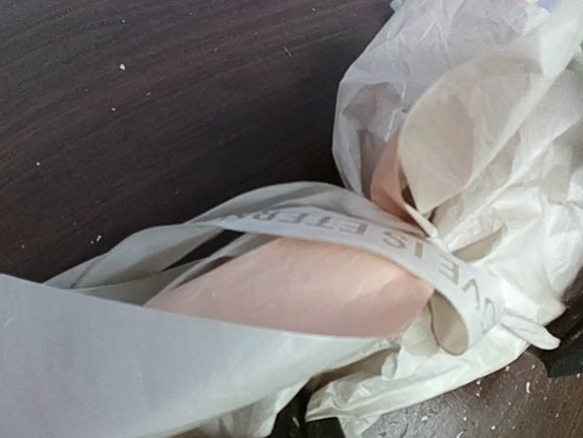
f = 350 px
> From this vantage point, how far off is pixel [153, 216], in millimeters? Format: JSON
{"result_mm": 153}
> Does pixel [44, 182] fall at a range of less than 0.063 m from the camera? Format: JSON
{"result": false}
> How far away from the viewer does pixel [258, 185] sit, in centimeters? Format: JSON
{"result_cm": 17.1}
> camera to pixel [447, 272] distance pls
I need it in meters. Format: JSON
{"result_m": 0.084}
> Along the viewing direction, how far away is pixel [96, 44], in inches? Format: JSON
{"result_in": 7.6}
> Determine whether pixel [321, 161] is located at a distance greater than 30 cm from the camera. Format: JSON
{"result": false}
